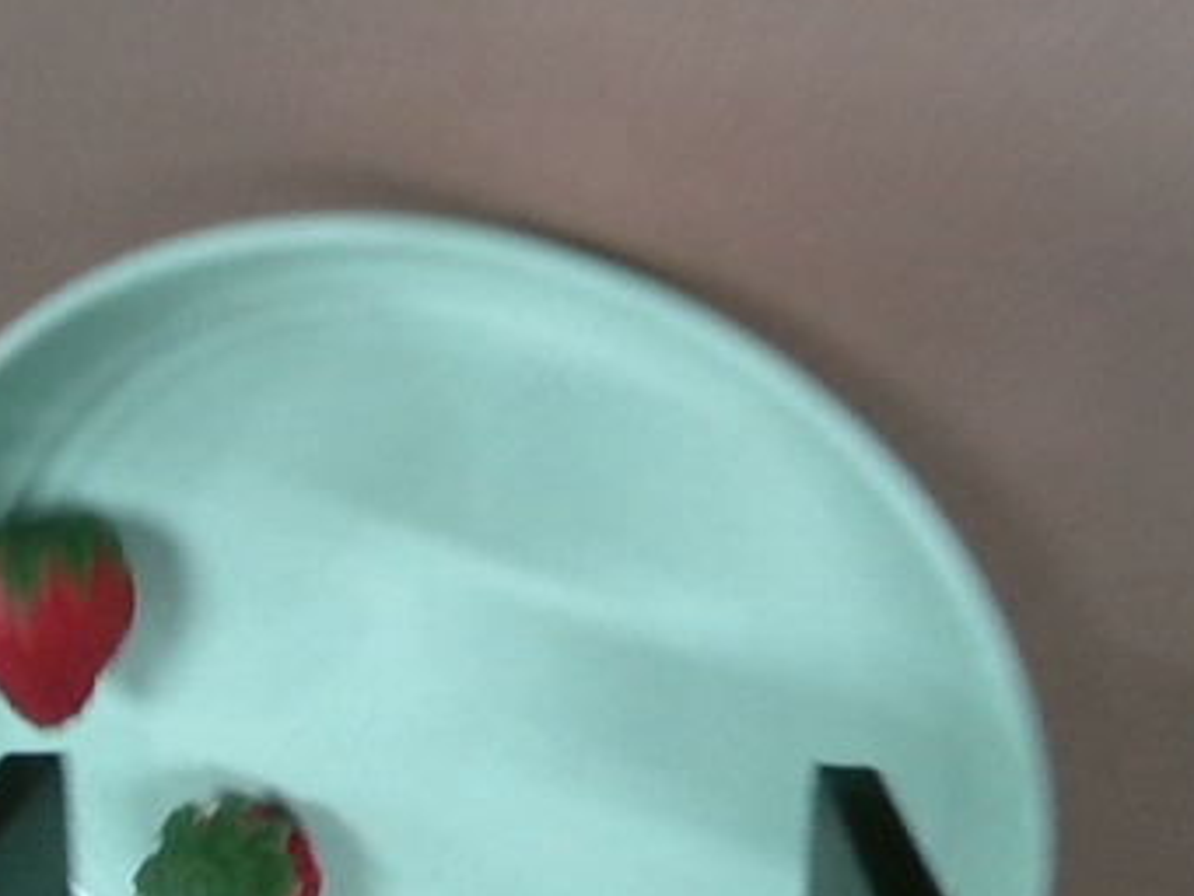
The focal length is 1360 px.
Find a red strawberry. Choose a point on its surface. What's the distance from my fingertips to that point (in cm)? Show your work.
Where the fingertips would meet: pixel (440, 850), depth ≈ 16.4 cm
Red strawberry: pixel (36, 593), depth ≈ 22.9 cm
Forward = object depth - fingertip depth = 22.9 - 16.4 = 6.5 cm
Right of the fingertips ≈ -7.2 cm
Down from the fingertips ≈ -1.9 cm
Distance = √(forward² + right² + down²) = √(6.5² + (-7.2)² + (-1.9)²) = 9.9 cm
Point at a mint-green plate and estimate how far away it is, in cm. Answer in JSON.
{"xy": [526, 575], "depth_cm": 22.7}
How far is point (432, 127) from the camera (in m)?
0.214
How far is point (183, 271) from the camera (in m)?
0.201
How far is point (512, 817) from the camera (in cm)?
24.1
